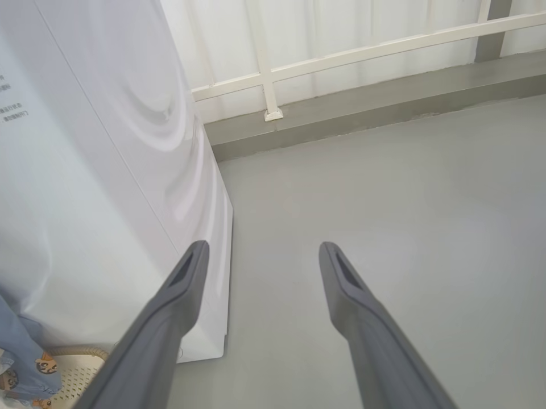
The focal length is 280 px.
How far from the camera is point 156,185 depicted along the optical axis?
0.34 metres

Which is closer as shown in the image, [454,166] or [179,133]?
[179,133]

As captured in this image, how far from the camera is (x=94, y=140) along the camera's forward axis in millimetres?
237

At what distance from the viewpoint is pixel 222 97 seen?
3.820 ft

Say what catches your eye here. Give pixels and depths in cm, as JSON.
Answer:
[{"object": "machine", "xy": [90, 170], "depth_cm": 22.7}, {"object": "white railing", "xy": [347, 53], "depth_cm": 105.4}]

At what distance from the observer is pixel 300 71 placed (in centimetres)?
107.1

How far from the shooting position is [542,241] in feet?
1.72

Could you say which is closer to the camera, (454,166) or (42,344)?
(42,344)

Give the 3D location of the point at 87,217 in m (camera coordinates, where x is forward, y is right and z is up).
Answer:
(0.249, -0.174, -0.012)

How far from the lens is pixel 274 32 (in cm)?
102.2

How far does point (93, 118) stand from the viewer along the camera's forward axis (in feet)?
0.80

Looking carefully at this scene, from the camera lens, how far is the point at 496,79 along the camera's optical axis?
3.271ft

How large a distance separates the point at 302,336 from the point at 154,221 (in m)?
0.32

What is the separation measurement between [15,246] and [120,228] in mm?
150

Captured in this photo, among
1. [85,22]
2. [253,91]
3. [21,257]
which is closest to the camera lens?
[85,22]

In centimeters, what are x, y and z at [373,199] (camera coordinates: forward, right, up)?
(72.9, 25.4, 1.2)

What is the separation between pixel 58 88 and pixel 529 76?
130.0 centimetres

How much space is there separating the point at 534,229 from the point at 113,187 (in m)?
0.72
